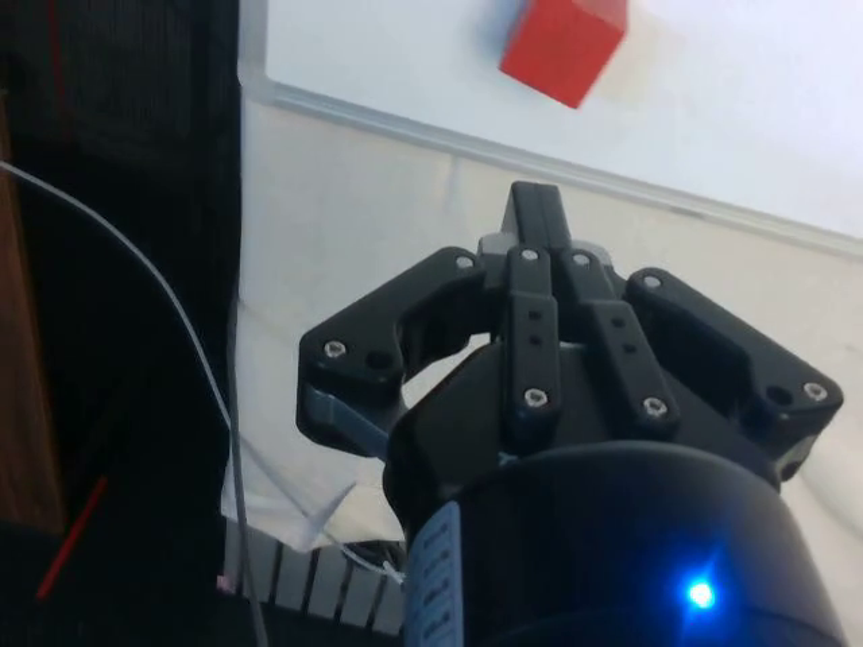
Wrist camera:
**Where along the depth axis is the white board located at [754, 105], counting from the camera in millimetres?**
Measured from the camera, the white board located at [754, 105] is 479mm away.

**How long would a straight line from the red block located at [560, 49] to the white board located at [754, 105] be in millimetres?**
The Euclidean distance from the red block located at [560, 49] to the white board located at [754, 105] measures 135mm.

